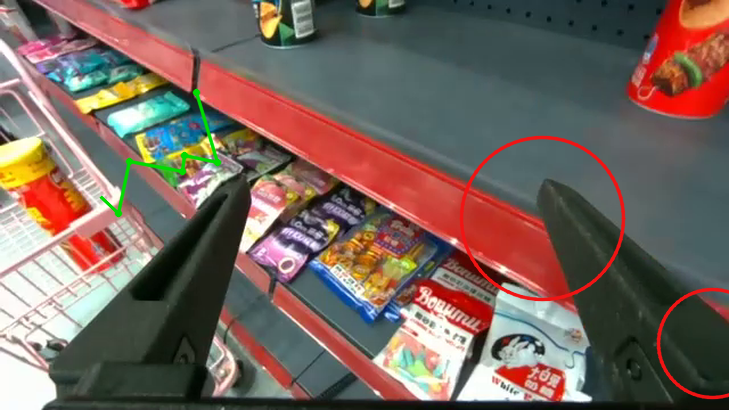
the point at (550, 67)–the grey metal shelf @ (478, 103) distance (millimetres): 114
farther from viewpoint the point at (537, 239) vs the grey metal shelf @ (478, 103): grey metal shelf @ (478, 103)
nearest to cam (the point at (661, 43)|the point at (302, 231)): point at (661, 43)
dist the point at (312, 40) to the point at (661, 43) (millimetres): 322
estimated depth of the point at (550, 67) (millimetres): 377
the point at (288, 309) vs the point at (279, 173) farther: point at (279, 173)
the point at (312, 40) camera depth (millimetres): 424
